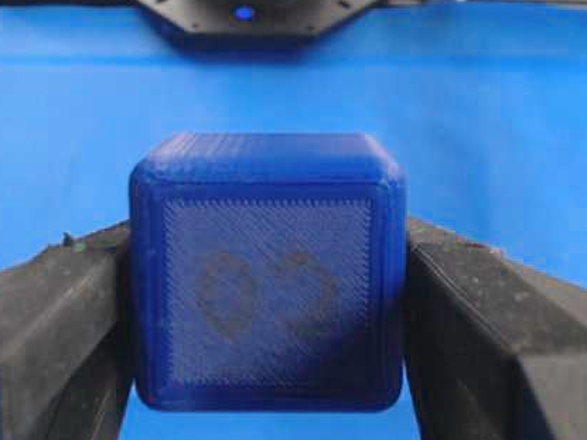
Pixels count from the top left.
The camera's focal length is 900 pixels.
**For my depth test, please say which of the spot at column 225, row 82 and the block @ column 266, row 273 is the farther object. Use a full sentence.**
Of the spot at column 225, row 82 and the block @ column 266, row 273, the one farther from the camera is the spot at column 225, row 82.

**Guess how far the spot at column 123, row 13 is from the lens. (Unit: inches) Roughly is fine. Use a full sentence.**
The distance between the lens and the spot at column 123, row 13 is 23 inches.

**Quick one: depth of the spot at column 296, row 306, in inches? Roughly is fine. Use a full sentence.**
In this image, the depth of the spot at column 296, row 306 is roughly 5 inches.

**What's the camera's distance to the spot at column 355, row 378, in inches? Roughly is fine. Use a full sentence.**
The spot at column 355, row 378 sits 5 inches from the camera.

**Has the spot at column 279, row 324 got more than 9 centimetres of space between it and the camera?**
Yes.

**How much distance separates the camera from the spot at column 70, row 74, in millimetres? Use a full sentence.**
The camera sees the spot at column 70, row 74 at a depth of 556 millimetres.

